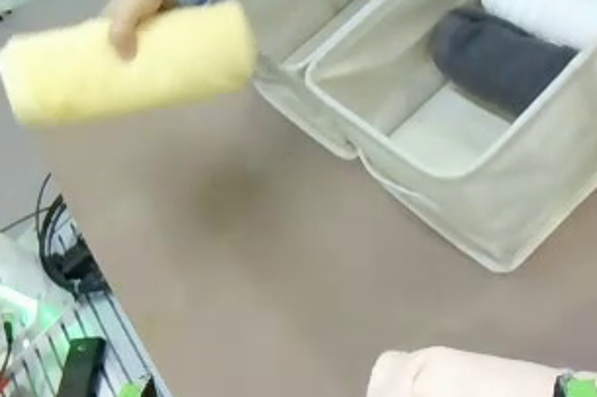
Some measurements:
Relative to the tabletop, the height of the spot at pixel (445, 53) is 7 cm.
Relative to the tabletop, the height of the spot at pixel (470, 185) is 13 cm.
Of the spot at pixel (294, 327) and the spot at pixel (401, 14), the spot at pixel (294, 327) is lower.
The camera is 54 cm above the tabletop.
